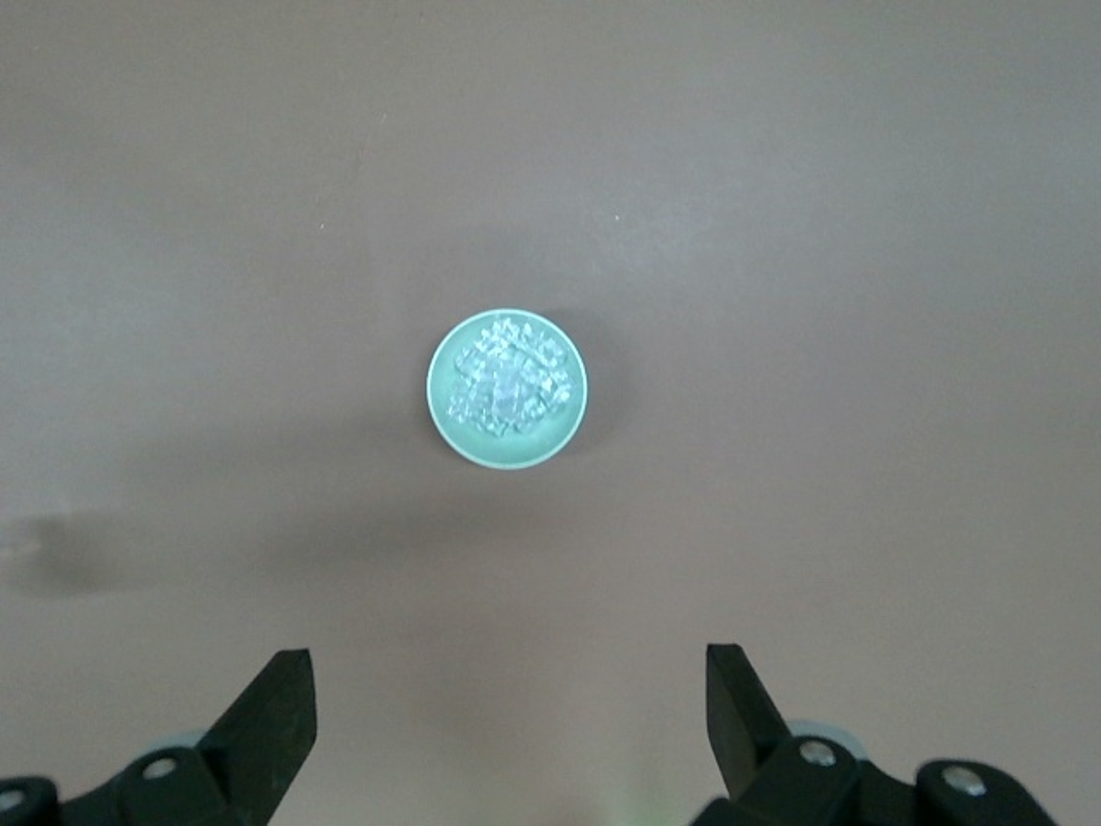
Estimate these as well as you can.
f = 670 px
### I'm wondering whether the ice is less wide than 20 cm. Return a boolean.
true

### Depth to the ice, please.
58.5 cm

